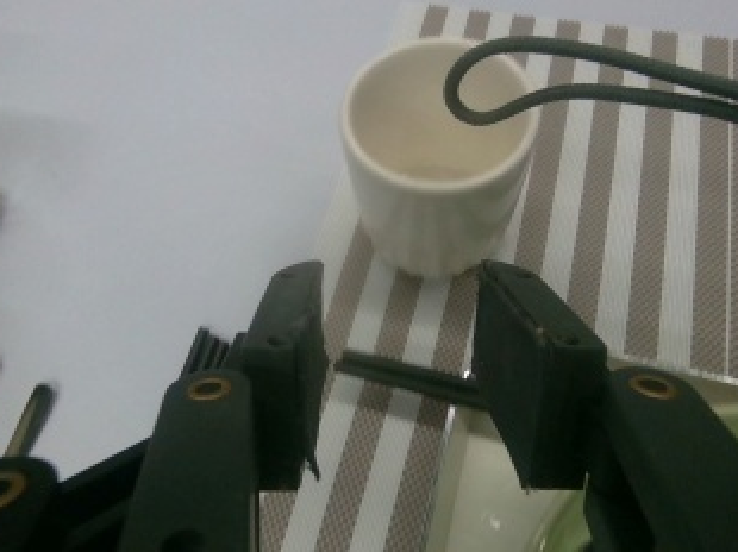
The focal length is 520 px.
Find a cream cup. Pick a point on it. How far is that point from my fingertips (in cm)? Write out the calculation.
Where the fingertips would meet: pixel (395, 298), depth ≈ 11.2 cm
Cream cup: pixel (439, 153), depth ≈ 21.5 cm
Forward = object depth - fingertip depth = 21.5 - 11.2 = 10.3 cm
Right of the fingertips ≈ 2.6 cm
Down from the fingertips ≈ -5.4 cm
Total distance = √(forward² + right² + down²) = √(10.3² + 2.6² + (-5.4)²) = 11.9 cm
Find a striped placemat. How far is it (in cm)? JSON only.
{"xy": [672, 241], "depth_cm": 20.6}
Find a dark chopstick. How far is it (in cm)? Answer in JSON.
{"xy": [410, 379], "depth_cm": 17.1}
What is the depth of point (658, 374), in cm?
7.1
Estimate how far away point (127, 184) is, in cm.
25.2
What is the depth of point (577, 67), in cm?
24.8
